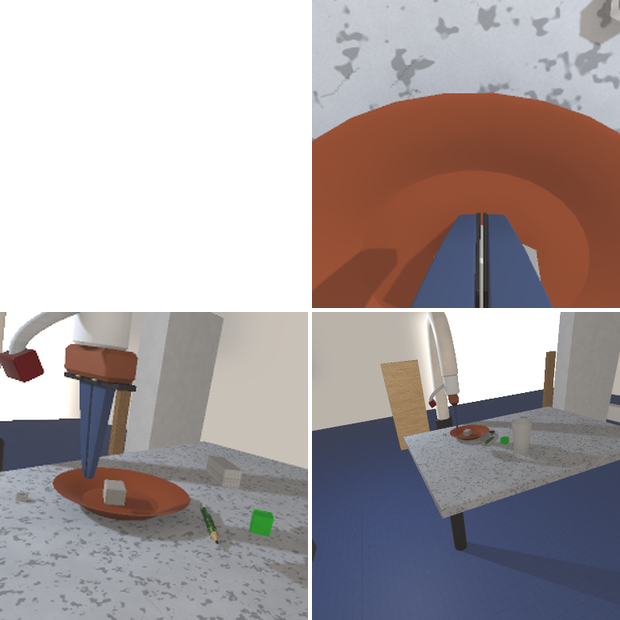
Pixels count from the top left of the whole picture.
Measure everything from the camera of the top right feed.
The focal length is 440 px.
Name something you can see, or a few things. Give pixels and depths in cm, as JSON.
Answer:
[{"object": "plate", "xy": [438, 166], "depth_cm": 15.9}]

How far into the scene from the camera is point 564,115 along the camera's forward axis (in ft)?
0.429

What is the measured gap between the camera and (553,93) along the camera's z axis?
0.150 meters

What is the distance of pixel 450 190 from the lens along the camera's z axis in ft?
0.545

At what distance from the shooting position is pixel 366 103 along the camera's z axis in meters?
0.154

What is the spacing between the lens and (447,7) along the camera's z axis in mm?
138

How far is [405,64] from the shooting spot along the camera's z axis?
14.7 cm
